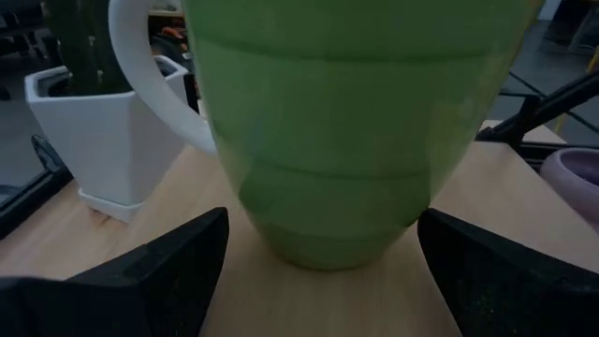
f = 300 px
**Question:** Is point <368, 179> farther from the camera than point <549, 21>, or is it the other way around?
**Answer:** point <549, 21>

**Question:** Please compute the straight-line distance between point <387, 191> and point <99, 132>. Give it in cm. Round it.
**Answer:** 28 cm

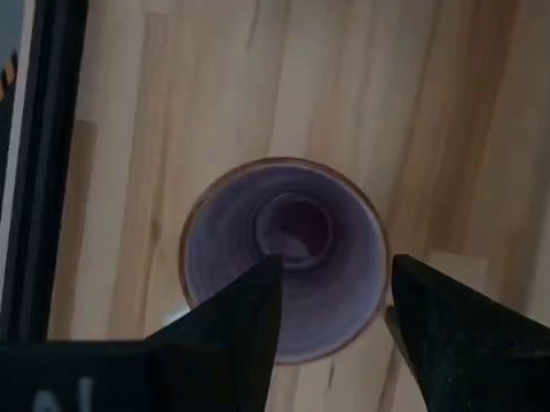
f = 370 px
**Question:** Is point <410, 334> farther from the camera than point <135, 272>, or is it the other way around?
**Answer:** point <135, 272>

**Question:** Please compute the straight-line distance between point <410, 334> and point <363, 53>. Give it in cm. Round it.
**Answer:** 19 cm

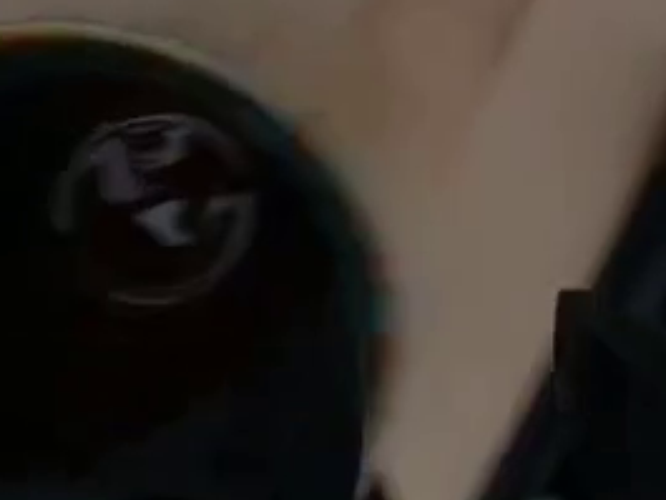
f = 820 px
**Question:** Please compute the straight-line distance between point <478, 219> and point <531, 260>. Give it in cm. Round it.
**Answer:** 2 cm

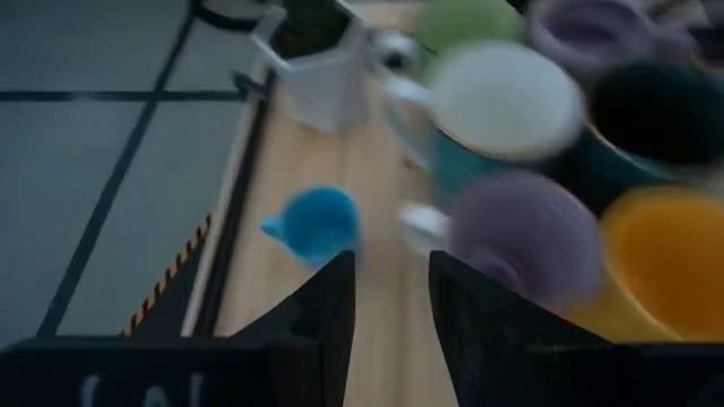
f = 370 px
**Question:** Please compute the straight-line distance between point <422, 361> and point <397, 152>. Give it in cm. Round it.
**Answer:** 28 cm

